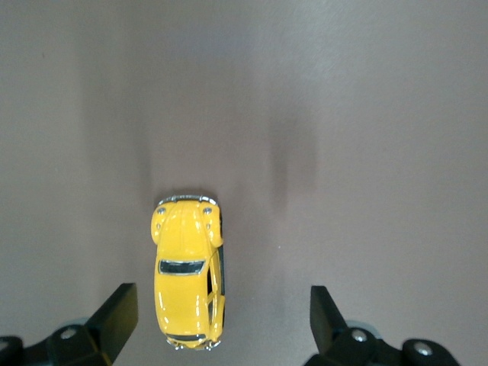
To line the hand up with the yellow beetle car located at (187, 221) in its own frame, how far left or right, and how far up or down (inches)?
left: 1.0 inches, up: 1.4 inches

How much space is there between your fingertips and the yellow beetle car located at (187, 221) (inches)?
1.9 inches

